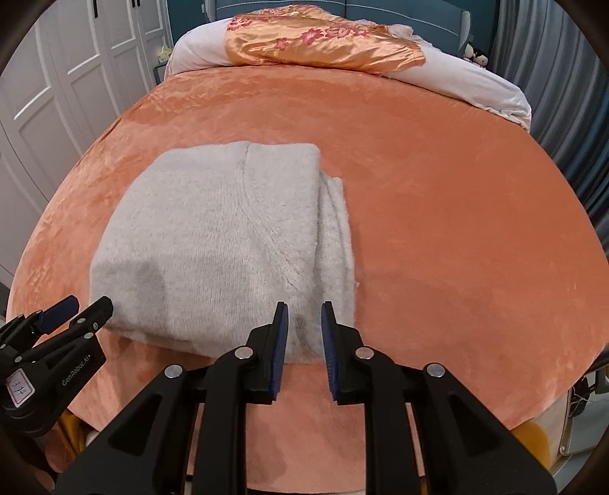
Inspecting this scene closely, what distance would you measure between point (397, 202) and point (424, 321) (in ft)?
0.520

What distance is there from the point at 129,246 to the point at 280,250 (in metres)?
0.137

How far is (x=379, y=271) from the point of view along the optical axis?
23.4cm

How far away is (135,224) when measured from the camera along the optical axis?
0.581 feet

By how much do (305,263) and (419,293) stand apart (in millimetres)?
135

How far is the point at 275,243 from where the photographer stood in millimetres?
176

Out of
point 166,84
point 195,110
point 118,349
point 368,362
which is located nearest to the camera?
point 368,362

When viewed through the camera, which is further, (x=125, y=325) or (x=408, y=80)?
(x=408, y=80)

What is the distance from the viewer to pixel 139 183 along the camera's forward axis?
209 millimetres

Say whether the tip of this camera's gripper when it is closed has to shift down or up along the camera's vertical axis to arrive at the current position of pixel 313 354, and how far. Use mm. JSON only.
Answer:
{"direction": "down", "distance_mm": 34}

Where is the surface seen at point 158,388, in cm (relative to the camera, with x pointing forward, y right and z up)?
(5.3, -4.5, -4.4)

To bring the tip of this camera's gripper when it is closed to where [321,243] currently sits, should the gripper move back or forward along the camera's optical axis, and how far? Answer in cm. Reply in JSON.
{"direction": "forward", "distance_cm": 6.1}

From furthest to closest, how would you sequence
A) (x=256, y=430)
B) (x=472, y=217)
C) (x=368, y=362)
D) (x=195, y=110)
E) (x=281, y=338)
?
(x=195, y=110) > (x=472, y=217) > (x=256, y=430) > (x=281, y=338) > (x=368, y=362)

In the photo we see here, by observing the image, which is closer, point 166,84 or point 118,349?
point 118,349

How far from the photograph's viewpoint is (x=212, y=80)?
0.594m

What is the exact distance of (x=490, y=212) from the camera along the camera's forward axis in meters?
0.293

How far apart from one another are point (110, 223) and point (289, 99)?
46.7 cm

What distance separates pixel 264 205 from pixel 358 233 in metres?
0.113

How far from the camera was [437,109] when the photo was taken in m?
0.521

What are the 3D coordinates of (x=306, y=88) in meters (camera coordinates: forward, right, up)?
(0.518, 0.004, 0.422)

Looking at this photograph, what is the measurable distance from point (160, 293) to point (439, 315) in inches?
10.18

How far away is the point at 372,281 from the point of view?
0.227 meters

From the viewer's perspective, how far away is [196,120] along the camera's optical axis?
42.0cm

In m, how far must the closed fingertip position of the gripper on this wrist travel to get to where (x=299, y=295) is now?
0.021

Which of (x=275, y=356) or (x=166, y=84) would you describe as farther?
(x=166, y=84)

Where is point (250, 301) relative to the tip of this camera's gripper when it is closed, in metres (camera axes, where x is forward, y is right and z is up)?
(0.032, -0.040, -0.002)

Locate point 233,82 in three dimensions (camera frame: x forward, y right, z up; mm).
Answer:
(570, -221, 515)
